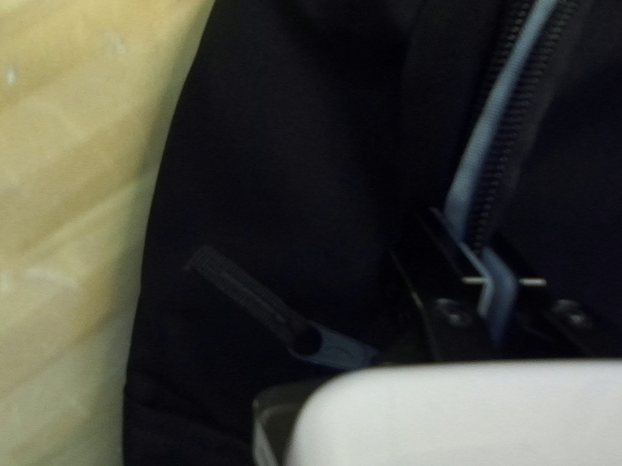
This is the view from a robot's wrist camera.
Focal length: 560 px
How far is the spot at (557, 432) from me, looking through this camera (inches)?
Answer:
3.2 in.
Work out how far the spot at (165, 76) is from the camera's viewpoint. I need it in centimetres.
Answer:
24.1 cm.
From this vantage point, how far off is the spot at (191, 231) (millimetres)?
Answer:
202 mm.
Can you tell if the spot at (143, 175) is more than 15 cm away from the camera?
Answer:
Yes.
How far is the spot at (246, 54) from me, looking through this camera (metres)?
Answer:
0.186 m.
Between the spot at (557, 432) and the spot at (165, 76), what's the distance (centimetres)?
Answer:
21.1 cm.
